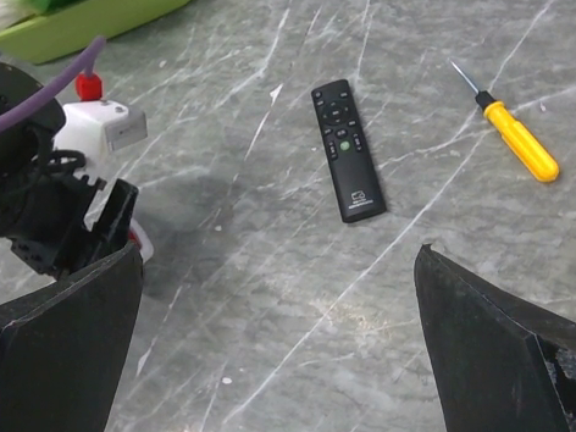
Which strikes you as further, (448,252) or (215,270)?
(215,270)

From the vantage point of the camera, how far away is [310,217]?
442 millimetres

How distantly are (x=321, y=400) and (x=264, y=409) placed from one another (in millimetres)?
48

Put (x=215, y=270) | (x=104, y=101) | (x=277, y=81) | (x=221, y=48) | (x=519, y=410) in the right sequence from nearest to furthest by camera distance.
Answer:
(x=519, y=410) → (x=104, y=101) → (x=215, y=270) → (x=277, y=81) → (x=221, y=48)

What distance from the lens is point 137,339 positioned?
45.0 cm

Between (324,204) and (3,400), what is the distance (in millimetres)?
372

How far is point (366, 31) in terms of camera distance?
0.511m

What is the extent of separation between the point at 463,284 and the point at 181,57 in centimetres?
55.5

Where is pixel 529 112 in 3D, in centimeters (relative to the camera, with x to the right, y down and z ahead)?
(21.0, -9.0, 41.2)

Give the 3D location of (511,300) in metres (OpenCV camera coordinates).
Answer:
(0.048, 0.018, 0.102)

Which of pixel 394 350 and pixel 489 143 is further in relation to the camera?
pixel 489 143

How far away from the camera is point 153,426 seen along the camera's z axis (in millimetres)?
411

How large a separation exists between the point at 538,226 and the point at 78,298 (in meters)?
0.358

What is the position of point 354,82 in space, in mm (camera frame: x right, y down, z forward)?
(68, -137, 488)

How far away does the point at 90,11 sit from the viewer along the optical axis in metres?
0.580

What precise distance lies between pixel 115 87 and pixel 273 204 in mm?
301

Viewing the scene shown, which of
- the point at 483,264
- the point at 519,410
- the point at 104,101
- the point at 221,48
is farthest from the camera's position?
the point at 221,48

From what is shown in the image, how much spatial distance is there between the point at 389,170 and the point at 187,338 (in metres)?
0.237

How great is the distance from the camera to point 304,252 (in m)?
0.430

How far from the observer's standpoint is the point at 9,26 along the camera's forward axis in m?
0.605

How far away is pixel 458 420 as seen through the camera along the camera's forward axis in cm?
11.3

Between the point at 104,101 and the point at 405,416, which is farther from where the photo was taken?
the point at 104,101

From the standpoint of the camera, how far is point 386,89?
0.472m
